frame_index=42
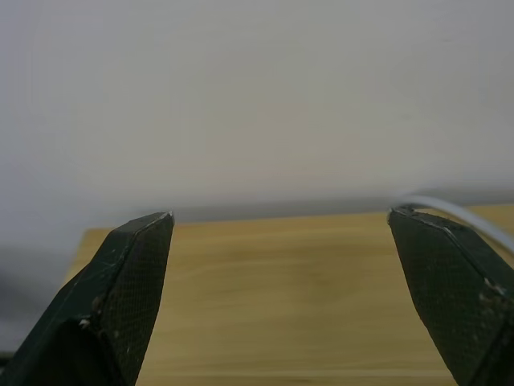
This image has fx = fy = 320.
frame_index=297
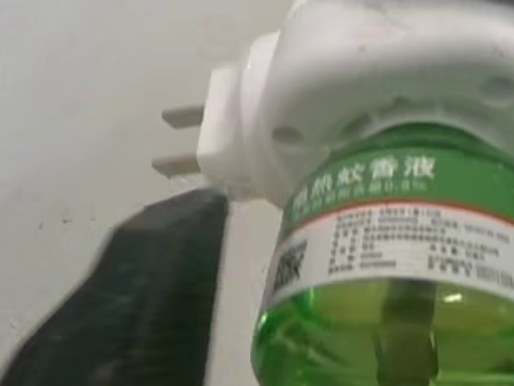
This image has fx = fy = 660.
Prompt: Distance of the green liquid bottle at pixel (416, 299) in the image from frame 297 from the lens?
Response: I'd estimate 0.071 meters.

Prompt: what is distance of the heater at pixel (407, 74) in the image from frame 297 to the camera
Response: 0.087 meters or so.

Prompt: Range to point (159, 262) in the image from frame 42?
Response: 0.084 meters.

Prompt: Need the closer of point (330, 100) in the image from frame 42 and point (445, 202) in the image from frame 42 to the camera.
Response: Closer: point (330, 100) in the image from frame 42

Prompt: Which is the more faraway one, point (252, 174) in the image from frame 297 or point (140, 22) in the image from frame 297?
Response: I think point (140, 22) in the image from frame 297.

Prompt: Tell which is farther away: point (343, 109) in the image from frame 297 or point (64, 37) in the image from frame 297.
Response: Point (64, 37) in the image from frame 297, it's more distant.

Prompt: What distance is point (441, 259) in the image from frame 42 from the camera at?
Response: About 0.072 meters from the camera.

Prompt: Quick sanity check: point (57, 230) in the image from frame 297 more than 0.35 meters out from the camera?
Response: Nope

